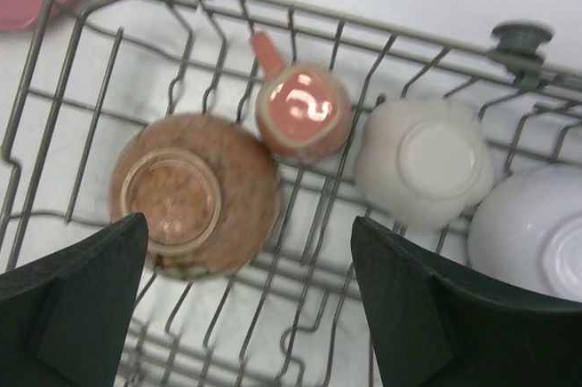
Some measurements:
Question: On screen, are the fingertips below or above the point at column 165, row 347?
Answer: above

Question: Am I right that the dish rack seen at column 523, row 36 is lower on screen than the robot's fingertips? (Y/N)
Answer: N

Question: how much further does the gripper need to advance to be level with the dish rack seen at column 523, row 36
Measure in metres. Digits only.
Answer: 0.106

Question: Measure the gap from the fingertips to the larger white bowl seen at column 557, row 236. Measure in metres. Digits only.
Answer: 0.191

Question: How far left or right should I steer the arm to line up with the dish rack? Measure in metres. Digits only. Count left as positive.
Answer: -0.148

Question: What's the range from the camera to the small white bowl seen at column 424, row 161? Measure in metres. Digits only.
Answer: 0.243

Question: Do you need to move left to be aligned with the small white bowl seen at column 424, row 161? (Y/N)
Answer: N

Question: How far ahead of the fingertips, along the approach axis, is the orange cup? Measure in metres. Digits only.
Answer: 0.076

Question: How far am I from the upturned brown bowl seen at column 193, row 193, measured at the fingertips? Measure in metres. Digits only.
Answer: 0.098

